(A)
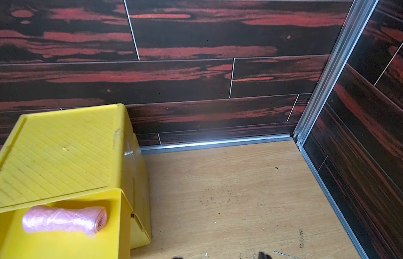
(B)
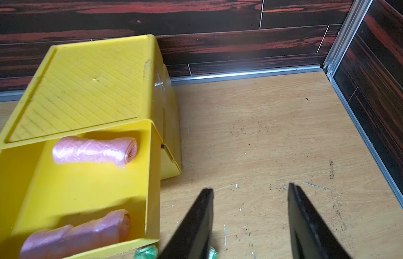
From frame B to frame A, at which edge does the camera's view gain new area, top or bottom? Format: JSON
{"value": "top"}

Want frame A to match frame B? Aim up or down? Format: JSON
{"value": "down"}

